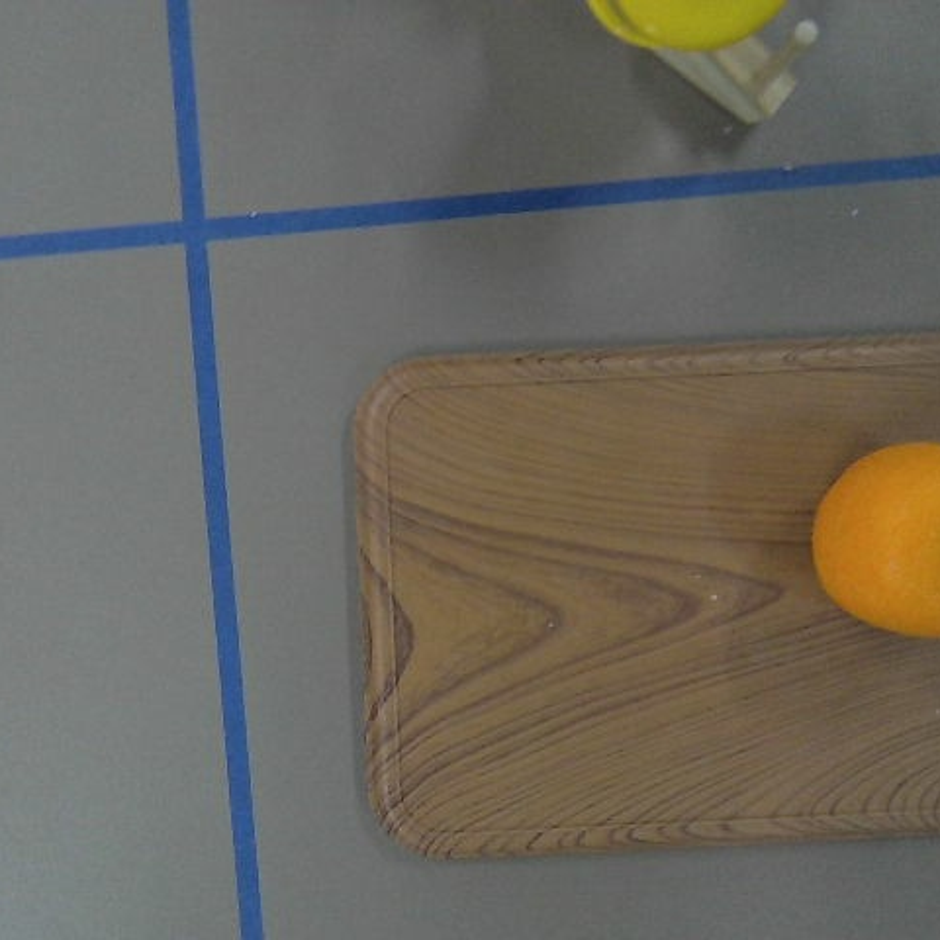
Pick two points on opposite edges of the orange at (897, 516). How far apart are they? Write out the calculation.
Real size ≈ 7.2 cm
Opposite edges: (897, 445), (897, 631)
Size in pixels = 631 - 445 = 186 px
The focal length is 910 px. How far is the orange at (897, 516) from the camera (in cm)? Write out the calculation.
Distance = focal length * real size / size in pixels = 910 * 7.2 / 186 = 35.2 cm
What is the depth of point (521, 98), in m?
0.406
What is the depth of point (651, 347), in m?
0.397
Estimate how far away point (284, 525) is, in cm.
41.0
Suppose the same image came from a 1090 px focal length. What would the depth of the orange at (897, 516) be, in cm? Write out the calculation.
Distance = focal length * real size / size in pixels = 1090 * 7.2 / 186 = 42.2 cm
